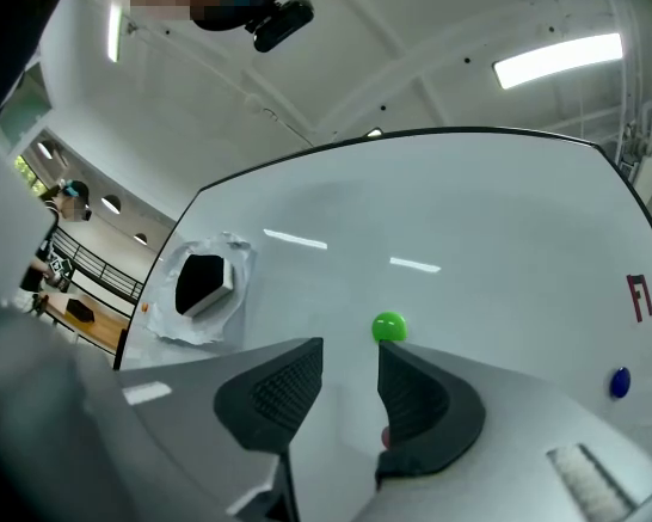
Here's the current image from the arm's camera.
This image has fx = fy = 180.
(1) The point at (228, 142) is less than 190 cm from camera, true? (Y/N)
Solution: N
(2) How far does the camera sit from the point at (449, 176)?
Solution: 19.5 cm
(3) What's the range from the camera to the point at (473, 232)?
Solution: 15.1 cm
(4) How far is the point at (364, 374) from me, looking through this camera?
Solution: 13.9 cm
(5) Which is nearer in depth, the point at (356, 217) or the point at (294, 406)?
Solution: The point at (294, 406)
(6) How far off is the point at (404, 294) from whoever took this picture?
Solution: 15.6 cm
